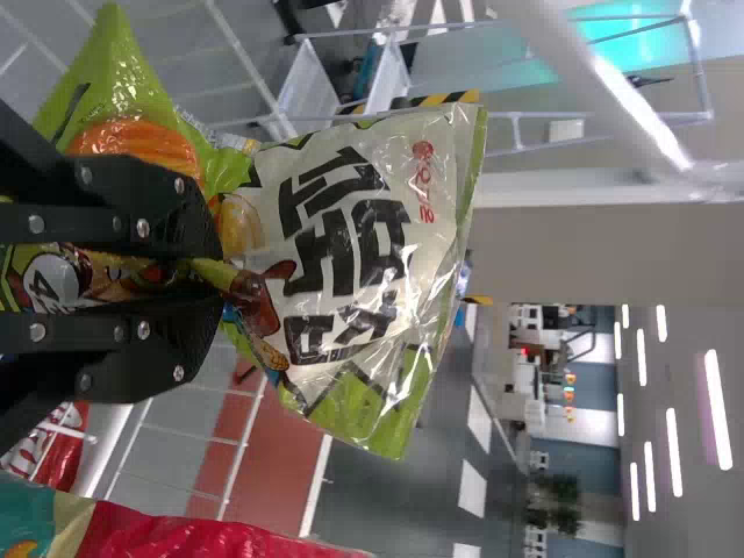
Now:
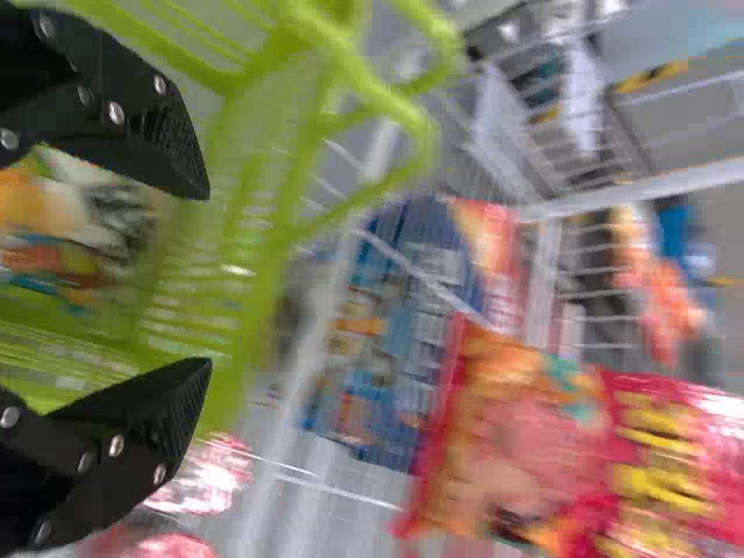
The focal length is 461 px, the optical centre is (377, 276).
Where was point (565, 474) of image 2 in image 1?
out of view
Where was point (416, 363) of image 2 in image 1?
out of view
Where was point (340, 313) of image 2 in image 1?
out of view
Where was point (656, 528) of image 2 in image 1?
out of view
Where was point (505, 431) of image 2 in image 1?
out of view
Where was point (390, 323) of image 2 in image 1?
out of view
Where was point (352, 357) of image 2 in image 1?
out of view
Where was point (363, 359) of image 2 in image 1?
out of view
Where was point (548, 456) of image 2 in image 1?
out of view
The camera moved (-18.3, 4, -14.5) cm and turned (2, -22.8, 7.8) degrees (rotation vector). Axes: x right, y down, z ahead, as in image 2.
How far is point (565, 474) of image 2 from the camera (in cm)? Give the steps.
Same point in image 1: out of view, so can't triangulate
Depth: about 28.6 cm
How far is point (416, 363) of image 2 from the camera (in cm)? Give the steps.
Same point in image 1: out of view, so can't triangulate
Depth: about 42.1 cm
